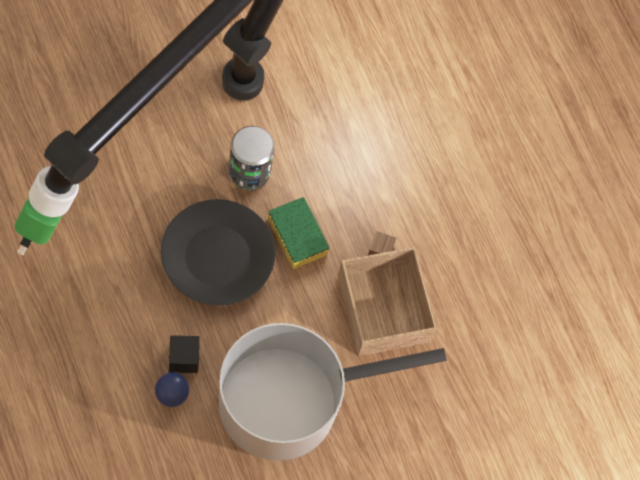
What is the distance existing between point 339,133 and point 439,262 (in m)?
0.294

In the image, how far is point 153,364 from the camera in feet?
9.778

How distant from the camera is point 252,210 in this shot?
307.6cm

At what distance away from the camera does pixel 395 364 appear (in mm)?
2881

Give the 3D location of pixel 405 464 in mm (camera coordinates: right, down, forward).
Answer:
(140, 369, 2954)

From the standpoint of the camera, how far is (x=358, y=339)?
9.801 ft

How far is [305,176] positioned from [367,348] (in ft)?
1.122

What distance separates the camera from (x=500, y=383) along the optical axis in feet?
9.916

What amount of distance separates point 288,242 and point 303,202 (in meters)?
0.079

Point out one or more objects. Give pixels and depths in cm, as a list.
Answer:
- block (184, 354): 294.1 cm
- bin (386, 301): 305.7 cm

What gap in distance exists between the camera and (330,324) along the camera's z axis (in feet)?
9.958

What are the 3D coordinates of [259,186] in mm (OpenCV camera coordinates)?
(-105, -92, 3108)

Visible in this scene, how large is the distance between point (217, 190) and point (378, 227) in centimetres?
28.6

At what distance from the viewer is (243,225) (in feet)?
10.101

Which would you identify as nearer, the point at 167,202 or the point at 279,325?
the point at 279,325

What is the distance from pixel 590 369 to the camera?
9.995ft
